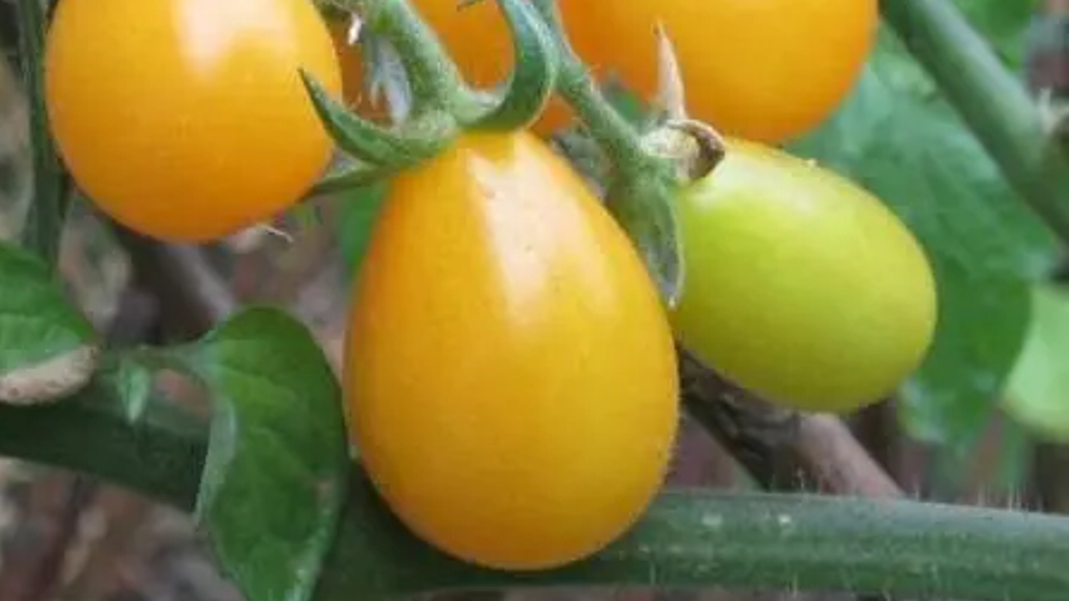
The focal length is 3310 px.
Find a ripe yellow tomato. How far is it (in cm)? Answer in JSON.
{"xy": [508, 357], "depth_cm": 29.7}
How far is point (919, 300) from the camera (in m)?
0.325
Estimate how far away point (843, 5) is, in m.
0.338
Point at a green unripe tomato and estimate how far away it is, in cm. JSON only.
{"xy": [802, 283], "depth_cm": 32.0}
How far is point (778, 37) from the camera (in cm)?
33.3
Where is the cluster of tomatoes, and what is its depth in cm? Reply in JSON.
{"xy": [498, 216], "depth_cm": 30.1}
